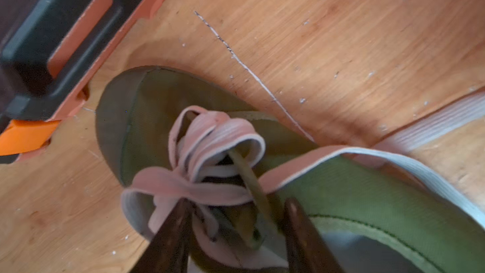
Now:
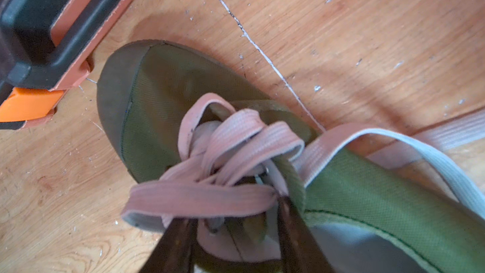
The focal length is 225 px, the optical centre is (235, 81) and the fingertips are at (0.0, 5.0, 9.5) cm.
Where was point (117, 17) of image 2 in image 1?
[113, 47]
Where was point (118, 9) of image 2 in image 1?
[114, 40]
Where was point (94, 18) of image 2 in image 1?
[92, 49]
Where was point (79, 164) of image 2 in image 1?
[74, 194]
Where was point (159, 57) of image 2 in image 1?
[156, 80]
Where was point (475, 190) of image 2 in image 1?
[445, 184]
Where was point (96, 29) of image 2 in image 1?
[94, 59]
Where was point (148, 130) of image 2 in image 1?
[145, 151]
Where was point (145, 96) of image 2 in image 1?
[143, 118]
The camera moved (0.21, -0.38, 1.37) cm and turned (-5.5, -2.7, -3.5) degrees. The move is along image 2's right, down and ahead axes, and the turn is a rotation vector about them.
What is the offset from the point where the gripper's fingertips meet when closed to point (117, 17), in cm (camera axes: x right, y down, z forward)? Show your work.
In image 1: (113, 47)
Lens distortion: small
With the camera's turn undone = (113, 47) rotated by (5.5, 2.7, 3.5) degrees = (127, 19)
Disparity in x = 127 - 117 = 10 px
Pixels from centre = 127 - 235 = -108 px
Depth = (focal length * move right - pixels from centre * move ahead) / disparity = (225 * 0.21 - (-108) * 1.37) / 10 = (47.25 - (-147.96)) / 10 = 195.21 / 10 = 19.5 cm
Right of the camera ~ -10.3 cm
Down from the camera ~ -5.2 cm
Offset = (right, down, depth) - fingertips = (-10.3, -5.2, 19.5) - (0.0, 5.0, 9.5) = (-10.3, -10.2, 10.0) cm
If I closed now, would that point be between the fingertips? no
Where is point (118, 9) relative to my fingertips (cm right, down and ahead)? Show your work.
In image 1: (114, 40)
Lens distortion: small, but non-square pixels can throw off triangulation
Estimated depth ~ 17.6 cm
Right of the camera ~ -9.2 cm
Down from the camera ~ -5.3 cm
Offset = (right, down, depth) - fingertips = (-9.2, -5.3, 17.6) - (0.0, 5.0, 9.5) = (-9.2, -10.3, 8.1) cm
If I closed now, would that point be between the fingertips? no
